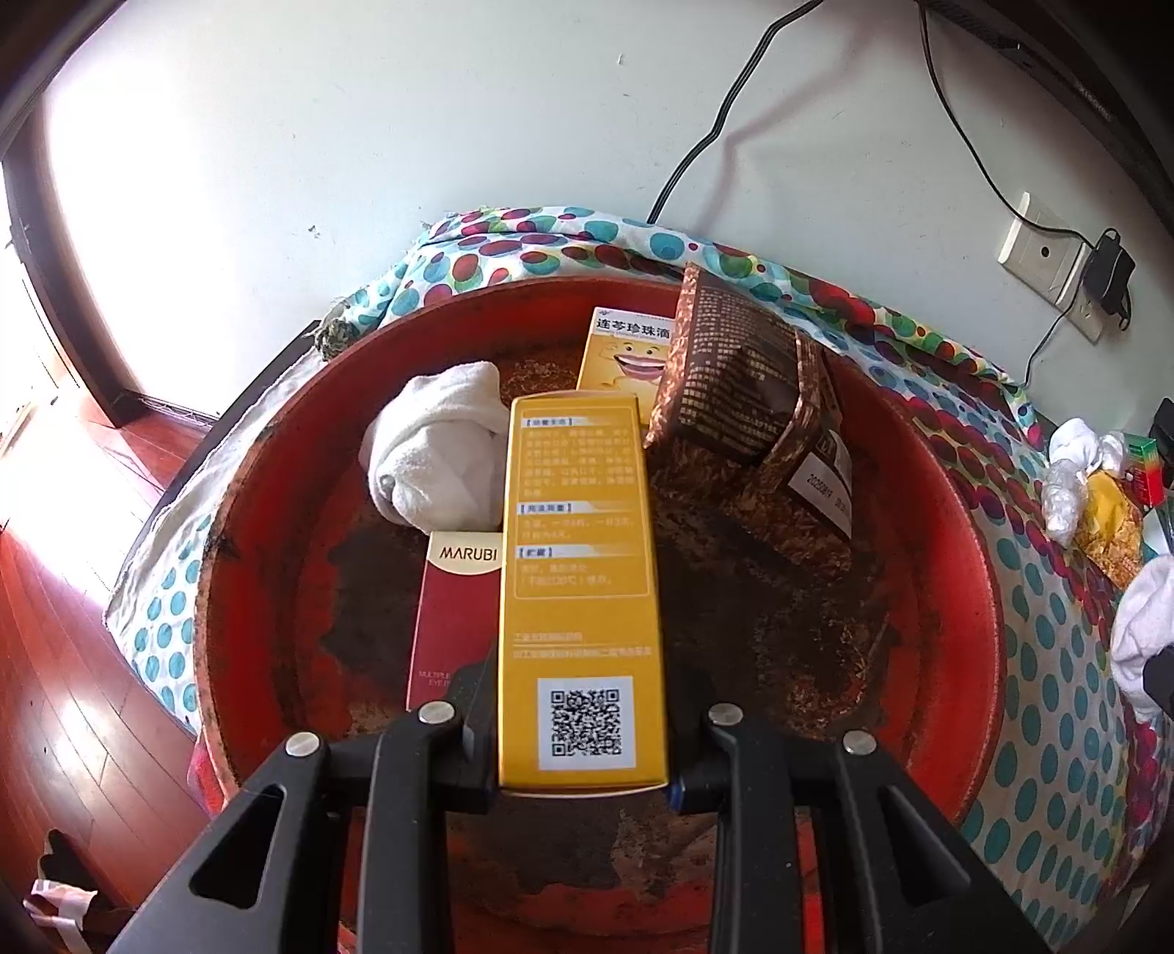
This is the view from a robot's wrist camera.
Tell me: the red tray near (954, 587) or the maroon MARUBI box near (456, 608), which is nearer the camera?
The maroon MARUBI box.

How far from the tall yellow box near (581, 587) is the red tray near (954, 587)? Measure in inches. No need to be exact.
Estimated: 7 in.

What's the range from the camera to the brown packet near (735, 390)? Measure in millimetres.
I'd estimate 145 mm.

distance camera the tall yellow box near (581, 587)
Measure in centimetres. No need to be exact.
Looks like 8 cm.

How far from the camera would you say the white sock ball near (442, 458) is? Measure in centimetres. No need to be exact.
Estimated at 14 cm.

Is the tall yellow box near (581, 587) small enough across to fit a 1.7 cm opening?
no

